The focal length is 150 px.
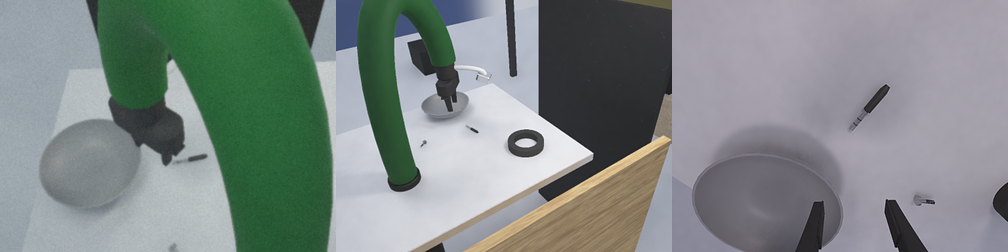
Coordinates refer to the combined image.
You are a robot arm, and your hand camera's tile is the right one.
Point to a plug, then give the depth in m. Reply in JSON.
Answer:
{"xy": [871, 105], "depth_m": 0.170}

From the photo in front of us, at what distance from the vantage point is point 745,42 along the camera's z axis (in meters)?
0.15

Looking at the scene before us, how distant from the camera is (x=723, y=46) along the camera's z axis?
15.5cm

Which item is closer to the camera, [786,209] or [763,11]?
[763,11]

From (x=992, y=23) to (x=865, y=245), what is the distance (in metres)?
0.36

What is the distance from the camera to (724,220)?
0.21 metres

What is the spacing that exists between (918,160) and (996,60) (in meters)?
0.14

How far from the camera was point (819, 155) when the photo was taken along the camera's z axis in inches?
8.12

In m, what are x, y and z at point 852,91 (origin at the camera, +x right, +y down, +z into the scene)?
(0.015, -0.039, 0.173)

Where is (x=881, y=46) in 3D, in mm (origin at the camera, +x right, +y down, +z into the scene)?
(42, -81, 156)

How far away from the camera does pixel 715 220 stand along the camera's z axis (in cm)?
20.7

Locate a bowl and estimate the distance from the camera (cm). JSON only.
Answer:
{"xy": [763, 201], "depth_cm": 23.3}

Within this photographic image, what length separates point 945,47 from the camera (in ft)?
0.51

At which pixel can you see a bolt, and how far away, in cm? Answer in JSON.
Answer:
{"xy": [919, 201], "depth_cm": 22.3}

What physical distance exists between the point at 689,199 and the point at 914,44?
212.4 cm

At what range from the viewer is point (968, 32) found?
0.15 metres

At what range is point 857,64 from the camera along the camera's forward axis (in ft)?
0.53

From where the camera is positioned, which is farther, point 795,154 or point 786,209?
point 786,209

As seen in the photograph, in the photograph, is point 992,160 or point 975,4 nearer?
point 975,4

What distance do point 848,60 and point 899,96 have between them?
7.0 cm
